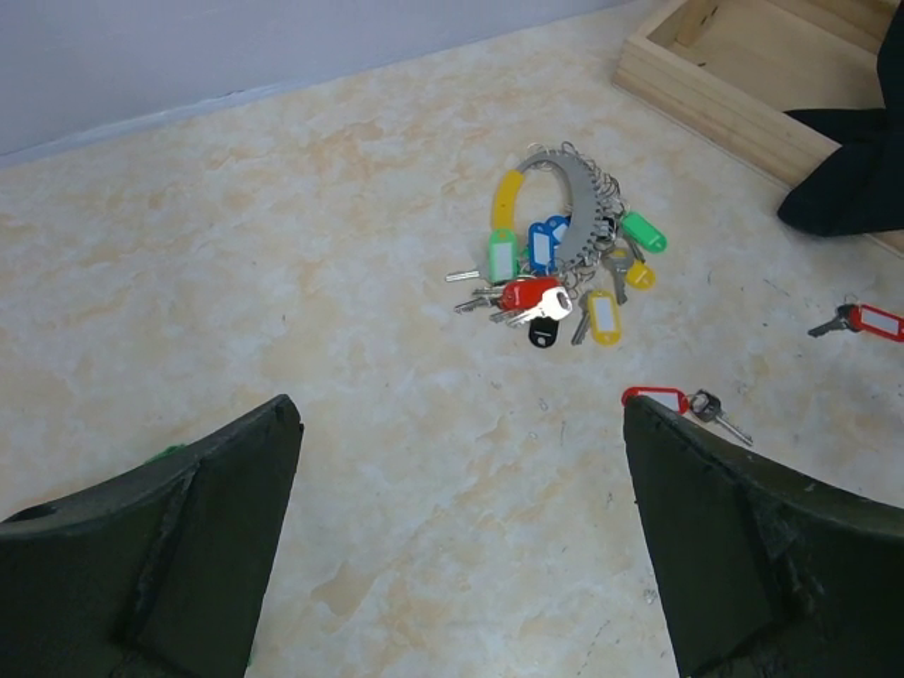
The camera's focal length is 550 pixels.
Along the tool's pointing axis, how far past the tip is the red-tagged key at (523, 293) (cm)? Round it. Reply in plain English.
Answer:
Projected onto the approach axis, the distance from the fingertips to the red-tagged key at (523, 293) comes to 23 centimeters.
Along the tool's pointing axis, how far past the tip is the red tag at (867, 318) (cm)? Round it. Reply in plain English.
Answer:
Projected onto the approach axis, the distance from the fingertips to the red tag at (867, 318) comes to 22 centimeters.
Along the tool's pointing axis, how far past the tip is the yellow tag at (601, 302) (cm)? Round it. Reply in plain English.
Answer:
Projected onto the approach axis, the distance from the fingertips to the yellow tag at (601, 302) comes to 23 centimeters.
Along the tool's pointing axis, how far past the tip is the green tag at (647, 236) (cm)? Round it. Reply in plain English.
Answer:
Projected onto the approach axis, the distance from the fingertips to the green tag at (647, 236) comes to 29 centimeters.
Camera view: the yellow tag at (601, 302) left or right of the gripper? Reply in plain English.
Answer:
The side of the gripper that the yellow tag at (601, 302) is on is the right.
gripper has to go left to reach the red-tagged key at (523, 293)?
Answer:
No
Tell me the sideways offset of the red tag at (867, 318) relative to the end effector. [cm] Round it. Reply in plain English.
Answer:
The lateral move that lines the hand up with the red tag at (867, 318) is 33 centimeters to the right.
